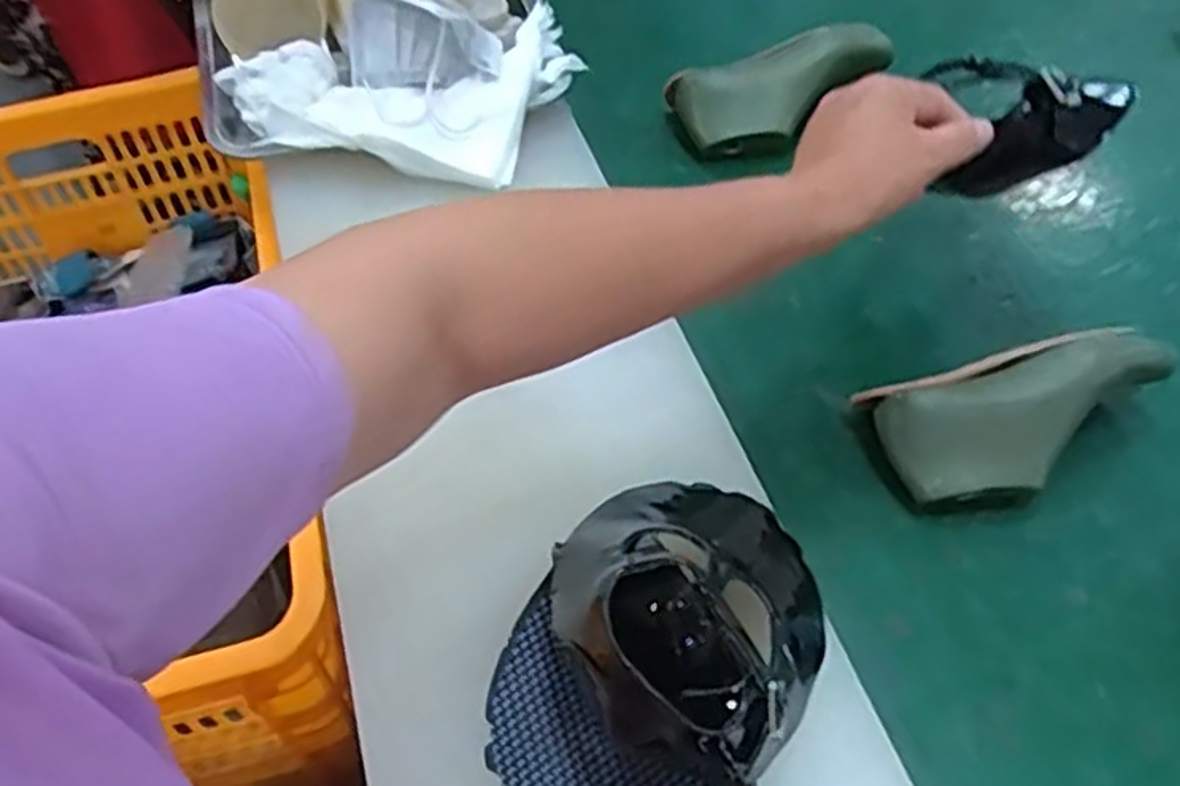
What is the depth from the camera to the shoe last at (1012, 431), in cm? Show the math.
Edge pixels: (878, 452), (1174, 368)
True size across the line of sight ≈ 18.9 cm
Size in pixels = √((1174 − 878)² + (452 − 368)²) = 308 px
Focal length ≈ 950 px
Depth = focal length × true size ÷ size in pixels = 950 × 18.9 ÷ 308 = 58.3 cm
